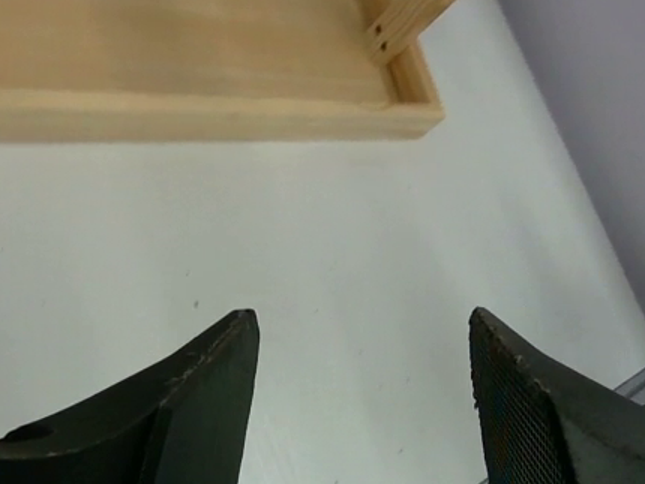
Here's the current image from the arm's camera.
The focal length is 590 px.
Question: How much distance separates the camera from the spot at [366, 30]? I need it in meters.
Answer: It's roughly 0.702 m from the lens.

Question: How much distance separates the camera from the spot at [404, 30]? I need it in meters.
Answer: Depth: 0.654 m.

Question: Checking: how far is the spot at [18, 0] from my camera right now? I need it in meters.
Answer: The depth is 0.492 m.

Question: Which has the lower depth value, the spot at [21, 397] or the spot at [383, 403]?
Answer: The spot at [21, 397].

